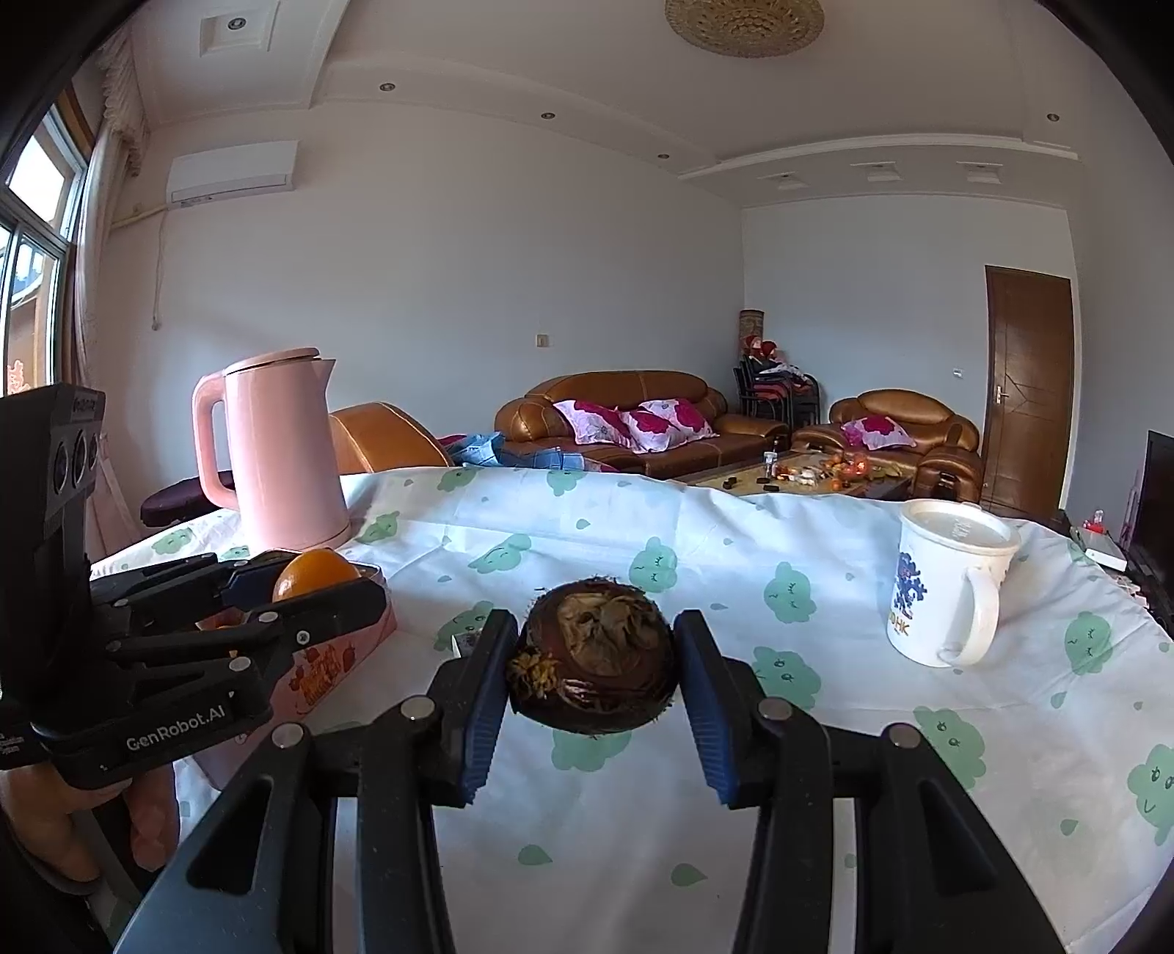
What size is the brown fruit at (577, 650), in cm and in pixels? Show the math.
Physical size ≈ 4.1 cm
Opposite edges: (523, 629), (674, 689)
Size in pixels = √((674 - 523)² + (689 - 629)²) = 162 px
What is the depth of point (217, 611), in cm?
13.7
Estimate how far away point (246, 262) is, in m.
1.645
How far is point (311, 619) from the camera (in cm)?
12.7
